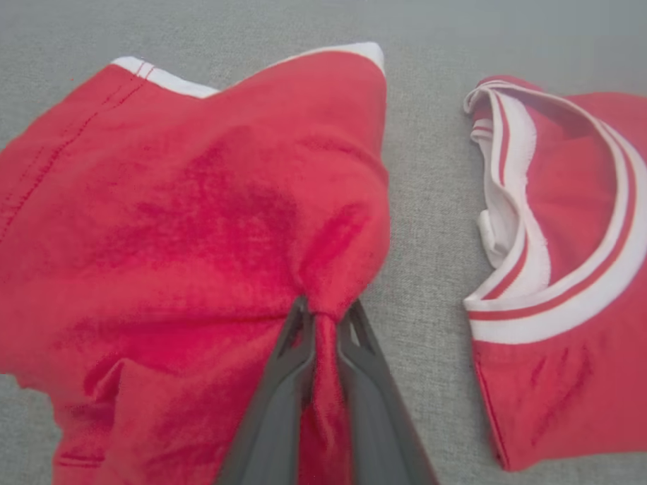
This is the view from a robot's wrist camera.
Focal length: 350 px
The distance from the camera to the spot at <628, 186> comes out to 147 millimeters.
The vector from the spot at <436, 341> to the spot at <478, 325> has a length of 18 millimeters.
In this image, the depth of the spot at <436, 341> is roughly 138 millimeters.
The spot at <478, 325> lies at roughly 129 millimeters from the camera.
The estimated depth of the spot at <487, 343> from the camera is 124 millimeters.
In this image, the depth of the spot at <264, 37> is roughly 270 millimeters.
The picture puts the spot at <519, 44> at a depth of 269 millimeters.
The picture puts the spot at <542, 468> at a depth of 116 millimeters.
